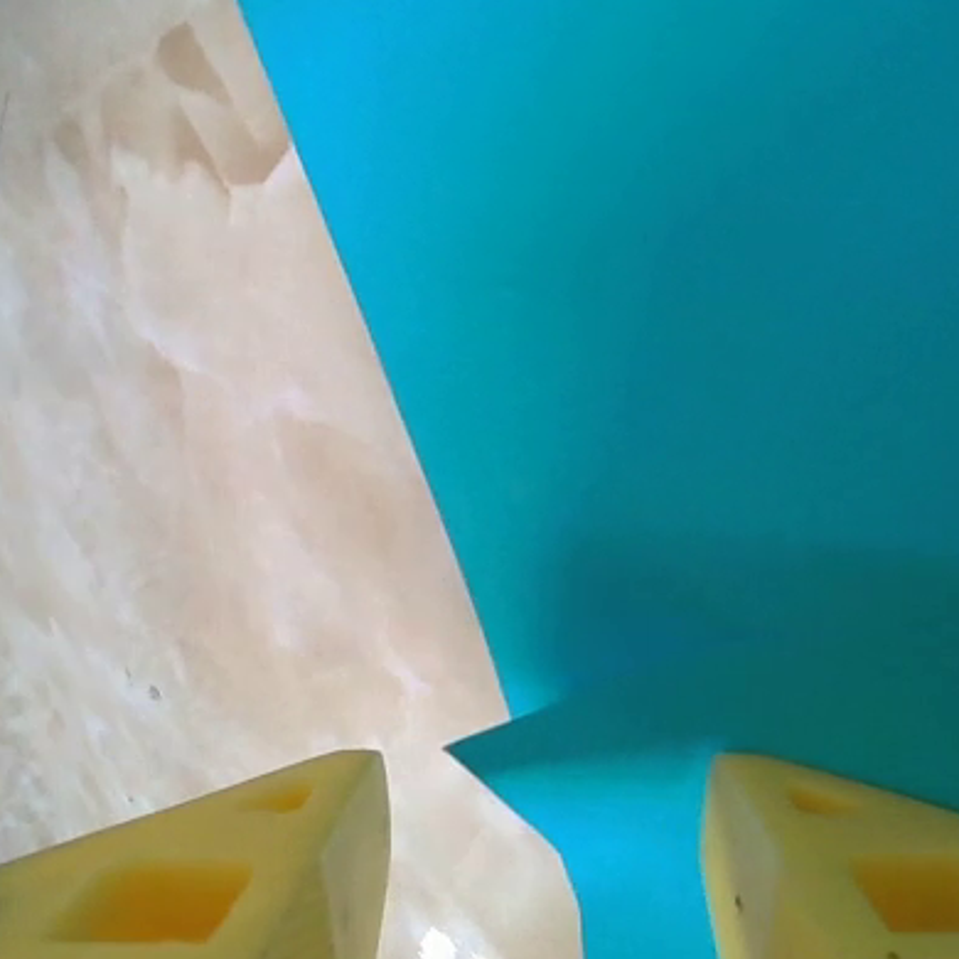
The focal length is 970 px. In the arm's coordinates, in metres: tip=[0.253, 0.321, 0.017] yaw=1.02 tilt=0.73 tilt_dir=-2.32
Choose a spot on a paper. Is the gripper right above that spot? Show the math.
Paper: pixel (820, 274)
Going straight down, the gripper lands at: (582, 775)
Gap right in the image ≈ 0.019 m
Gap up in the image ≈ 0.051 m
Image right, in the arm's axes = (cos(yaw), sin(yaw)) = (cos(1.02), sin(1.02)) = (0.523, 0.852)
Image up, in the arm's axes = (-sin(yaw), cos(yaw)) = (-0.852, 0.523)
Move = gap right × image right + gap up × image up = 0.019 × (0.523, 0.852) + 0.051 × (-0.852, 0.523) = (-0.034, 0.043) m
Goal = tip + move = (0.253, 0.321) + (-0.034, 0.043) = (0.219, 0.364) m
Length of the move = √((-0.034)² + 0.043²) = 0.055 m
Lined up (within 0.02 m)? 0.055 ≥ 0.02, so no
